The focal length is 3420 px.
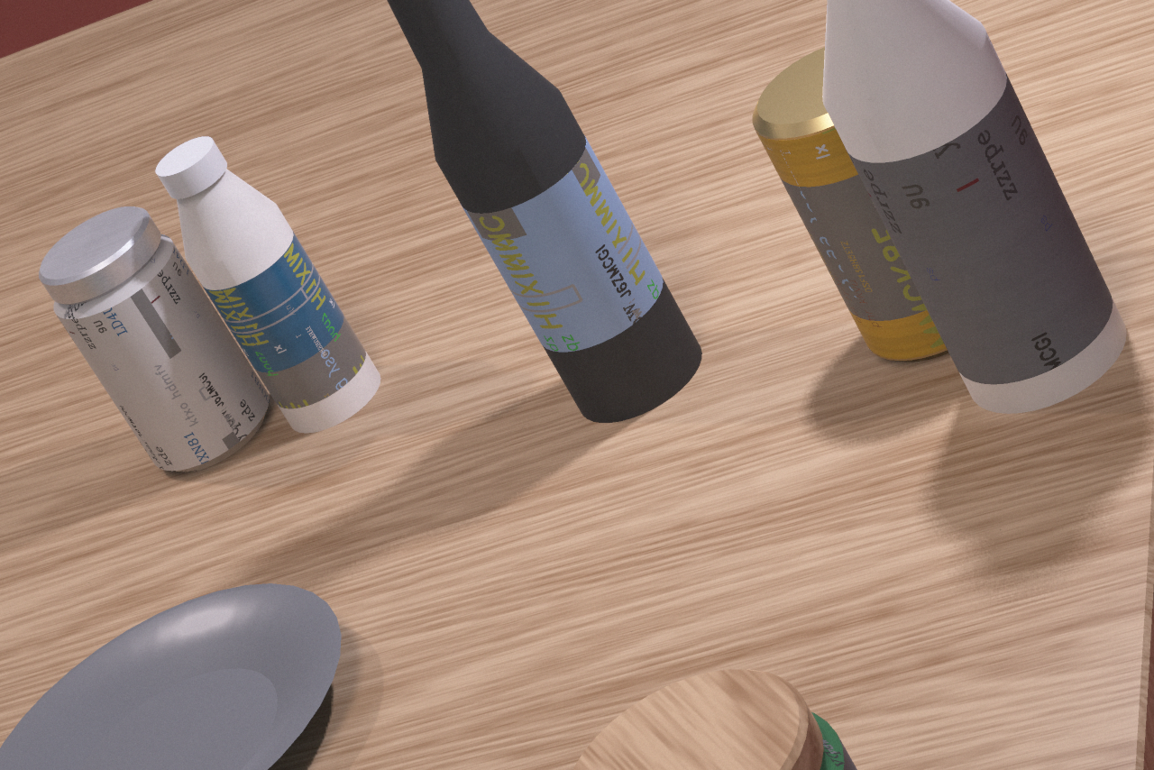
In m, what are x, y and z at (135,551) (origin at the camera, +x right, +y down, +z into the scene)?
(-0.205, 0.077, 1.591)

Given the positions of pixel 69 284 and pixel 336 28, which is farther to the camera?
pixel 336 28

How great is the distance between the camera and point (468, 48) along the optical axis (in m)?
1.404

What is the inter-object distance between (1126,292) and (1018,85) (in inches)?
8.25

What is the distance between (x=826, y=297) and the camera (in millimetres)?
1483

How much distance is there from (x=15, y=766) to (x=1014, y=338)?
1.520ft

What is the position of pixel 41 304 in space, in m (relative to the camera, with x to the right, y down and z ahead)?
(-0.293, -0.044, 1.876)

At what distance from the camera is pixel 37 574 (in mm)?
1618

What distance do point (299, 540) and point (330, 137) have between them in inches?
16.00

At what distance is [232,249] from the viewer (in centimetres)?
155.3

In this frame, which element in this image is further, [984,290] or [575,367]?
[575,367]

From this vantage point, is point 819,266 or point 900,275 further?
point 819,266

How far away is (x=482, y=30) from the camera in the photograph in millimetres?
1410

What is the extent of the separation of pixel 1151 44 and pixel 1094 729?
464mm

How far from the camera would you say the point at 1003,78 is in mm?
1291

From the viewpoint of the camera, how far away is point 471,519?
57.92 inches

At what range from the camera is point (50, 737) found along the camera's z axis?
1462mm
